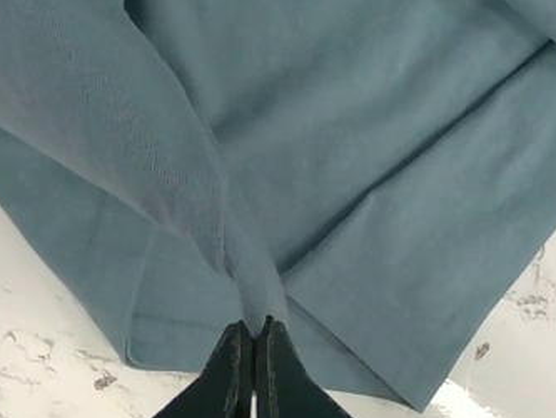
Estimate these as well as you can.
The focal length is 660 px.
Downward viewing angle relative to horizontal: 65 degrees
